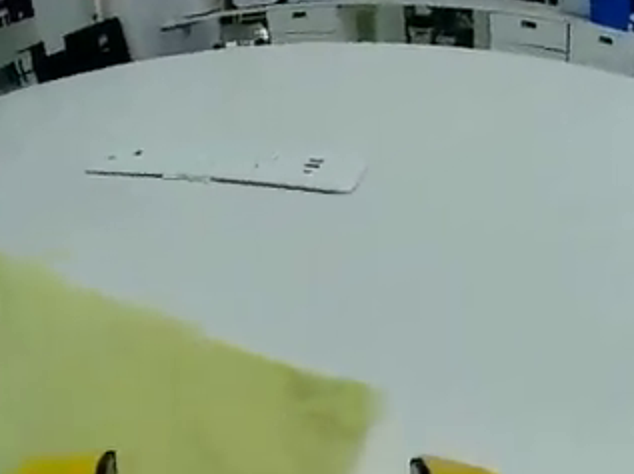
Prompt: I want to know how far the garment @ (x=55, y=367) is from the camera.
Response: Approximately 7.3 inches.

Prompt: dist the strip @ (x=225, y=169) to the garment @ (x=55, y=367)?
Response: Around 9.1 inches.

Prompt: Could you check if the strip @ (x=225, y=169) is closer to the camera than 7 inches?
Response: No.

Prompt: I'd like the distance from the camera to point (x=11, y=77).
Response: 185.4 inches.

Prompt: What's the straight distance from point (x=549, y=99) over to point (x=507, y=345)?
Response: Roughly 17.6 inches in a straight line.

